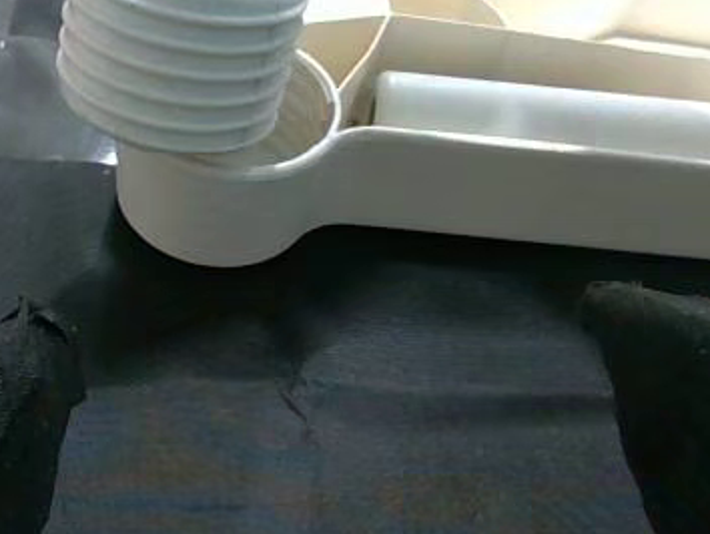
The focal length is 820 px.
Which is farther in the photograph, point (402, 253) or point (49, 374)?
point (402, 253)

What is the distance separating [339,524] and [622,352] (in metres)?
0.091

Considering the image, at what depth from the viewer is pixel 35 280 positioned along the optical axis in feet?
0.616

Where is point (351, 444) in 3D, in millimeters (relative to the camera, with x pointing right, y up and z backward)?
(-1, -39, -182)

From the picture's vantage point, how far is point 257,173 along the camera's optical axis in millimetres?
175

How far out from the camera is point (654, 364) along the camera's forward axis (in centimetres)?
9.1

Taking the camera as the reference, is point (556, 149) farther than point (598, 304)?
Yes

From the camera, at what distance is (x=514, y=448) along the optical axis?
0.634 ft

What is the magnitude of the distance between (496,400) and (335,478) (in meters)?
0.046

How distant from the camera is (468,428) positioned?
19.3 centimetres

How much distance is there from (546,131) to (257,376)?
0.093m

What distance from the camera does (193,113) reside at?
0.517 feet

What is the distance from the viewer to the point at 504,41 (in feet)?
0.732

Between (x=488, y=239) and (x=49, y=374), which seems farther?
(x=488, y=239)

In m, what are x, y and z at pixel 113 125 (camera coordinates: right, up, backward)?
(-0.049, 0.029, -0.162)

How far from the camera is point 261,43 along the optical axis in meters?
0.154

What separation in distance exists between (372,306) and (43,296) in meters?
0.079

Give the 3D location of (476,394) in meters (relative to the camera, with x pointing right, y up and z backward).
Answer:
(0.028, -0.030, -0.199)

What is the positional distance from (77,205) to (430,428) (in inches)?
4.09

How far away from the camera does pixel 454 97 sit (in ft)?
0.677

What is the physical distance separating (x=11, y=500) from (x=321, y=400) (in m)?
0.115
